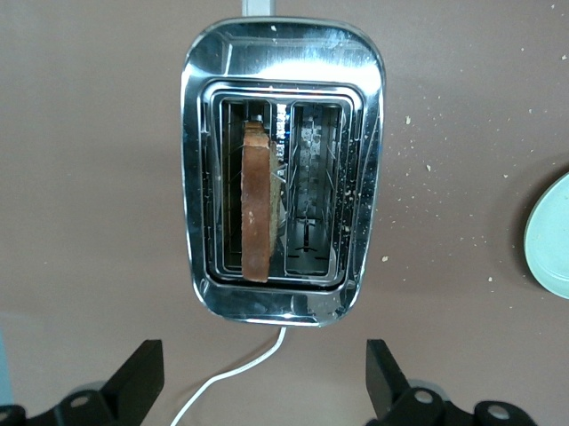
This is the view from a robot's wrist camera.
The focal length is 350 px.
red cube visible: no
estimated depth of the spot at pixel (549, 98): 40.2cm
